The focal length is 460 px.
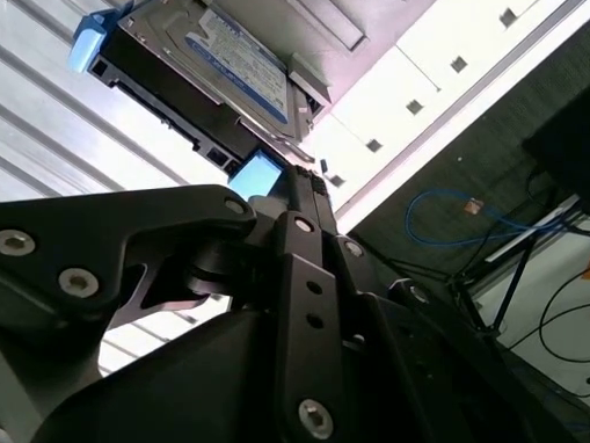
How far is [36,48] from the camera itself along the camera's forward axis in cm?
30.1

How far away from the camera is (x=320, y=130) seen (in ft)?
1.128

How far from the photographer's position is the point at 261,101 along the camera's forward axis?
20.6 centimetres

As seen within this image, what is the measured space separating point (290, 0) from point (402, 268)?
1.200 m

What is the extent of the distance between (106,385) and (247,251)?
5.4 centimetres

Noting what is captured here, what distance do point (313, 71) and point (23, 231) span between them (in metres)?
0.263

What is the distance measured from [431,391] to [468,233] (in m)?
1.411

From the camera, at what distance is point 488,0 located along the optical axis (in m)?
0.301

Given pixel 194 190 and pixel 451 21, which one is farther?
pixel 451 21

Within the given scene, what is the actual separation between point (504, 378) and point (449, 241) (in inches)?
54.47

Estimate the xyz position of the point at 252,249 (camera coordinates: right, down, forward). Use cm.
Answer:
(-1.1, 0.7, 11.4)

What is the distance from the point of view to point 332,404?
0.230ft

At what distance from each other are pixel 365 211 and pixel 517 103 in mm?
993

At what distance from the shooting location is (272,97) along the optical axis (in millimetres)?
223

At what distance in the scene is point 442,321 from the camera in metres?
0.109

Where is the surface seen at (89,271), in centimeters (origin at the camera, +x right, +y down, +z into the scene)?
(-3.5, 0.9, 7.5)

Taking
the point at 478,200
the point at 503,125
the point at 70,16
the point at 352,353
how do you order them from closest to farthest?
1. the point at 352,353
2. the point at 70,16
3. the point at 503,125
4. the point at 478,200

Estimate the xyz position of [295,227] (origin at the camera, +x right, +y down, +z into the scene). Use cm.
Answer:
(0.0, 0.2, 12.0)

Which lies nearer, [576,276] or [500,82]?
[500,82]

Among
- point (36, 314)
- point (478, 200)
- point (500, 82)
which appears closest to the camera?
point (36, 314)

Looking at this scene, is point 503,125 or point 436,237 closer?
point 503,125

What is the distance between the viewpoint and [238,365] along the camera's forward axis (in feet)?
0.253

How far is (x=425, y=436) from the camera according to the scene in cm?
6.9
